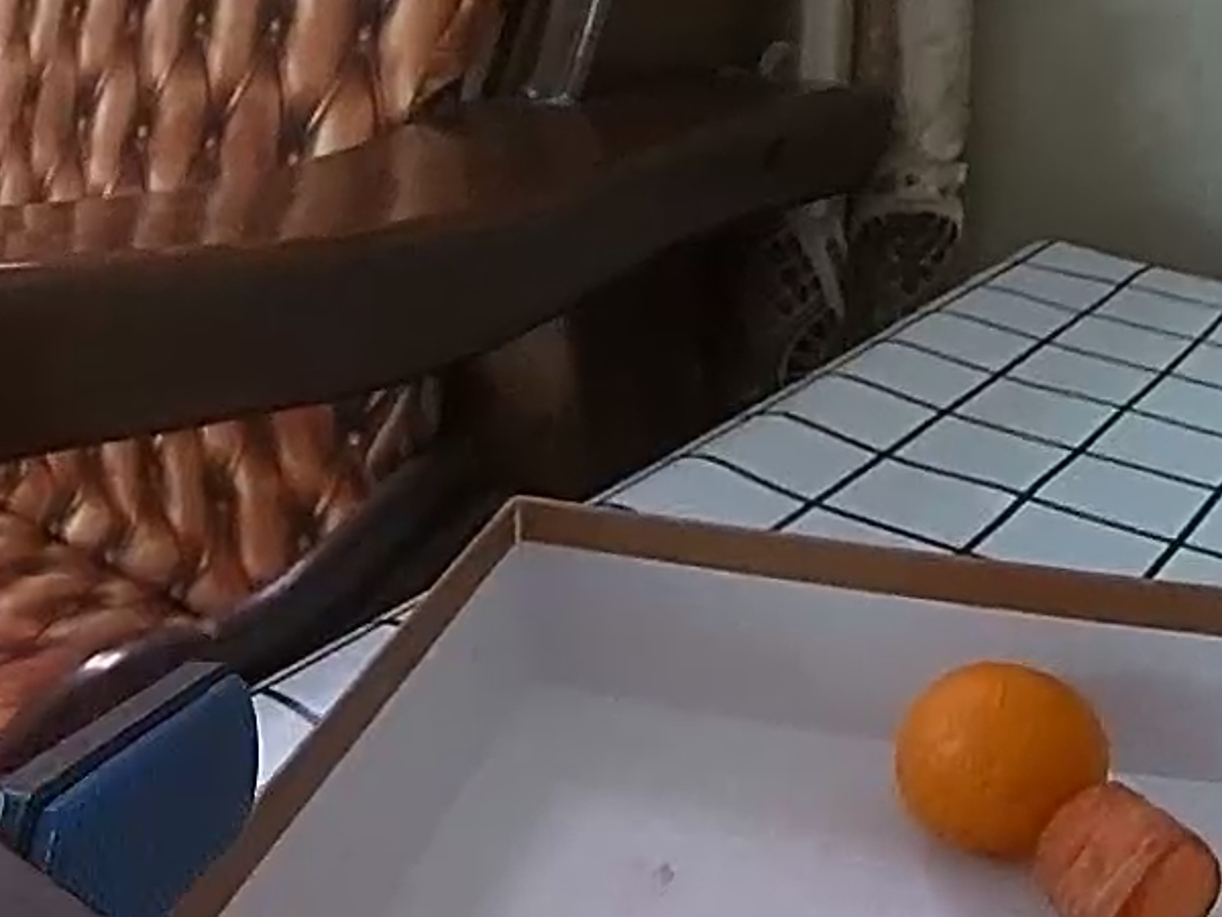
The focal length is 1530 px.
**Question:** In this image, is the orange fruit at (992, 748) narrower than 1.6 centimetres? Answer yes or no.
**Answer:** no

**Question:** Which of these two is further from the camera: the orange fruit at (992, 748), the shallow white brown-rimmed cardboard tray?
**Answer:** the shallow white brown-rimmed cardboard tray

